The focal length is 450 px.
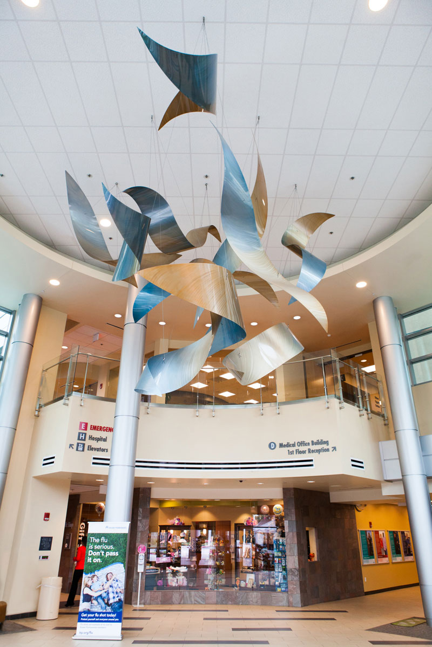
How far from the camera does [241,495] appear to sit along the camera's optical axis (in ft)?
46.3

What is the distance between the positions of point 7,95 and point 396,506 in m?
19.9

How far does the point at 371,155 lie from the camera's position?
877 cm

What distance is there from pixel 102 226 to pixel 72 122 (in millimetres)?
3160

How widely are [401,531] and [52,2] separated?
20.9m

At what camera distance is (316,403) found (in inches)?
460

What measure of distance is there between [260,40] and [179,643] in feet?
33.8

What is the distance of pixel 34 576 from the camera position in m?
11.1

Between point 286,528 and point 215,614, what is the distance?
3.18 m

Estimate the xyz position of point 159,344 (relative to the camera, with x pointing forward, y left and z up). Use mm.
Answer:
(17016, 2152, -813)

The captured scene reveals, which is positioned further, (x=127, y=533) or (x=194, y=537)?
(x=194, y=537)

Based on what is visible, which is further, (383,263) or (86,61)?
(383,263)

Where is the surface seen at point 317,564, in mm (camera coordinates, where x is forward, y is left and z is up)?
(13719, -3129, -7428)

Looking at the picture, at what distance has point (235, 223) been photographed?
17.0 ft

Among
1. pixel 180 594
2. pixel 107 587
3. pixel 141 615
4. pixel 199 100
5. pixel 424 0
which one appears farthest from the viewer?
pixel 180 594

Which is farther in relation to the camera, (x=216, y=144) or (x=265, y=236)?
(x=265, y=236)

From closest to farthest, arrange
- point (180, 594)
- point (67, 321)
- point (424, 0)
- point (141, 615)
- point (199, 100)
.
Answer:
1. point (199, 100)
2. point (424, 0)
3. point (141, 615)
4. point (180, 594)
5. point (67, 321)

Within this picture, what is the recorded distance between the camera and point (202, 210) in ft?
34.3

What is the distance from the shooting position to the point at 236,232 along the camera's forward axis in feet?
17.1

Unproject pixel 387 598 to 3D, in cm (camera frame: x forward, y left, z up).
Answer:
(1474, -566, -911)

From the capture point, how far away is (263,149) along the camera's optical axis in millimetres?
8648

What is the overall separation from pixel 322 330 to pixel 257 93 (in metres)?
10.4

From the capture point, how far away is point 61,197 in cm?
1000
